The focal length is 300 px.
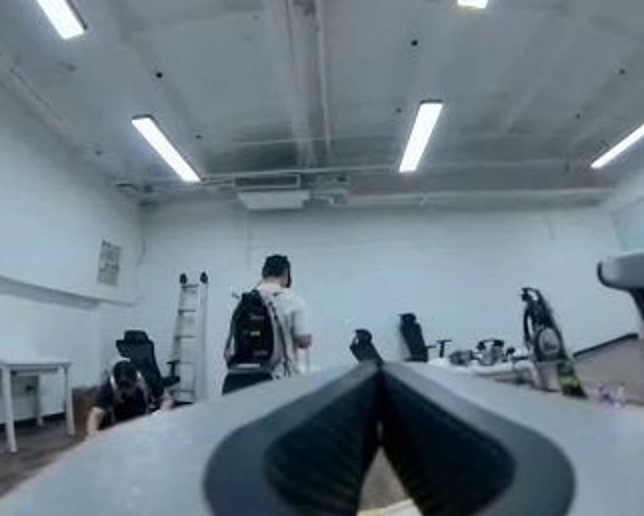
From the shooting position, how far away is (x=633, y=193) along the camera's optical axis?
10.798 ft

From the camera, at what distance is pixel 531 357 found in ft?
4.463

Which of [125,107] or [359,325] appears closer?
[125,107]

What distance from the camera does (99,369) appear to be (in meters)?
3.296

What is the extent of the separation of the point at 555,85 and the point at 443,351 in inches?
144.73

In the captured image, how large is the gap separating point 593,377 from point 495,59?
12.264ft

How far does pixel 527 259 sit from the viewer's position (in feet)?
12.838

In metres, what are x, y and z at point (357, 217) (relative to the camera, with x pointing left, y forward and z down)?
(-0.485, 4.153, -0.570)

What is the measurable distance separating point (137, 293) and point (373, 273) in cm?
331.7

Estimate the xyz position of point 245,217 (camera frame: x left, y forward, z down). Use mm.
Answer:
(1092, 4215, -563)

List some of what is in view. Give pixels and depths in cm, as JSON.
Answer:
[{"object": "backpack", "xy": [259, 329], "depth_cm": 158.1}]

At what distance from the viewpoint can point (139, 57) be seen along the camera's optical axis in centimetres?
212.0

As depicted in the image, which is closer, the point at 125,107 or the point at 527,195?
the point at 125,107

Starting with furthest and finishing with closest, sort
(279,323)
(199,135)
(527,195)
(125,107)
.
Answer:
(527,195)
(199,135)
(125,107)
(279,323)

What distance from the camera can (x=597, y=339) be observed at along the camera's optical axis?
3.562 metres

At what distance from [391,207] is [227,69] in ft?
9.053

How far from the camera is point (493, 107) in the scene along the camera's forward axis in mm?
3106

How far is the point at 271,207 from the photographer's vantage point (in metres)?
4.038
